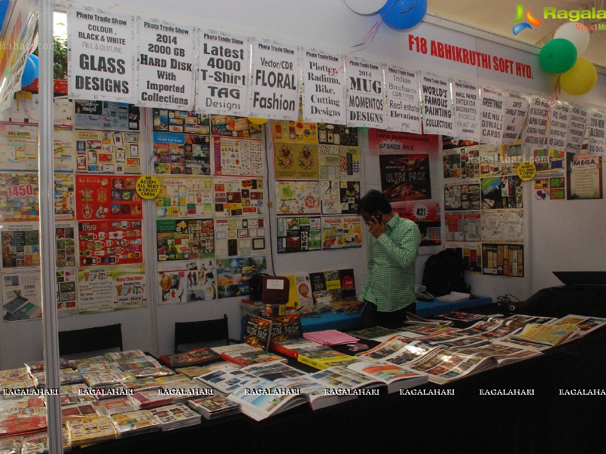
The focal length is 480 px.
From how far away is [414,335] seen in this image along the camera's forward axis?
2672 millimetres

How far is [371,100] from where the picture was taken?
2.40 meters

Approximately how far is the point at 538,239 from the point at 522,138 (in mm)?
1774

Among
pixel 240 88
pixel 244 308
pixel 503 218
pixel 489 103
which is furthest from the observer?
pixel 503 218

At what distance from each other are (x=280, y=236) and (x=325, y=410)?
271 centimetres

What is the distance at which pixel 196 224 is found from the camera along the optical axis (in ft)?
13.0

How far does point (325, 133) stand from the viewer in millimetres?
4686

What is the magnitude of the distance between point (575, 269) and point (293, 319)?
3108 mm

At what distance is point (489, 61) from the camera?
284 cm

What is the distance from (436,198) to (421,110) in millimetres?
3057

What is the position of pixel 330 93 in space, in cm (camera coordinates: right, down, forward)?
(13, -64, 226)

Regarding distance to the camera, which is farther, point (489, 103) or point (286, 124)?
point (286, 124)

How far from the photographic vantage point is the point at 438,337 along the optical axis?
2.63 meters

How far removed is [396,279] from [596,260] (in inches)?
83.8

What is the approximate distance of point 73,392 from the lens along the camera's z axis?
1.94 metres

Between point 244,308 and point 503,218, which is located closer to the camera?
point 244,308

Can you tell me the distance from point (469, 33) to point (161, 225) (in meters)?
2.59

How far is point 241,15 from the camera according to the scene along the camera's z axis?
2.01 meters

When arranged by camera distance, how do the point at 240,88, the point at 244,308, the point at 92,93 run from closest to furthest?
the point at 92,93
the point at 240,88
the point at 244,308

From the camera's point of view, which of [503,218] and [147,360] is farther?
[503,218]

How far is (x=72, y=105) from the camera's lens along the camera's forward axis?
11.4 ft

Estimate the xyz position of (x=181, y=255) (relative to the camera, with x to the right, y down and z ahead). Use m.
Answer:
(-0.99, 0.24, 3.89)

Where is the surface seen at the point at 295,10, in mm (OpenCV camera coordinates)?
(-35, -972, 2133)
